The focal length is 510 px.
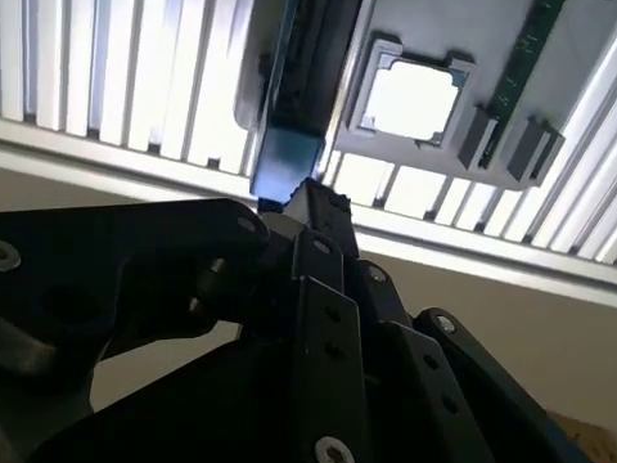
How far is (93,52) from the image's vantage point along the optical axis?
30.5 centimetres

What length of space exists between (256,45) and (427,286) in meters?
1.098

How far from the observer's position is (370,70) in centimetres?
29.7

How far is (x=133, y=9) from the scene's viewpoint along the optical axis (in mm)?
292

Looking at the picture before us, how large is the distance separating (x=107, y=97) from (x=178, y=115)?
0.045 meters

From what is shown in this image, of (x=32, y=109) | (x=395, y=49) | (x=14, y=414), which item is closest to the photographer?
(x=14, y=414)

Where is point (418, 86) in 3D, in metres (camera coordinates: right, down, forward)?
(0.064, -0.085, 0.299)

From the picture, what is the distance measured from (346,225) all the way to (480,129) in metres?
0.205

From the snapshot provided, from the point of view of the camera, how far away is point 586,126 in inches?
13.32

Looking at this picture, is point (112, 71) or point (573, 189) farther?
point (573, 189)

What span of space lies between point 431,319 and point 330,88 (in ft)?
0.285

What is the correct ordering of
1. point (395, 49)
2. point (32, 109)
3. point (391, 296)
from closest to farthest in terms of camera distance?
point (391, 296) < point (395, 49) < point (32, 109)

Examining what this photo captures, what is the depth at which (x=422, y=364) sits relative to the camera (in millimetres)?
88

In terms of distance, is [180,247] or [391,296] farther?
[391,296]

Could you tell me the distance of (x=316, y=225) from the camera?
0.428ft

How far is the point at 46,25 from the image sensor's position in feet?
0.967

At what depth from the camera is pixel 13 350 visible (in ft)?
0.205

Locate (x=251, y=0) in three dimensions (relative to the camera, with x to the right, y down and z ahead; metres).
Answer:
(-0.033, -0.133, 0.292)

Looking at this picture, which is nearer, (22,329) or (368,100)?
(22,329)

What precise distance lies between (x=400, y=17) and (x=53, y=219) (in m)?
0.260

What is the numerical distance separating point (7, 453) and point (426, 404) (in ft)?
0.189

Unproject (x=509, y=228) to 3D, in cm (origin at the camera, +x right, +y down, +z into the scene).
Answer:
(14.9, -0.2, 37.7)

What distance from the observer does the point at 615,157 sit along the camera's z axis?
1.147 ft
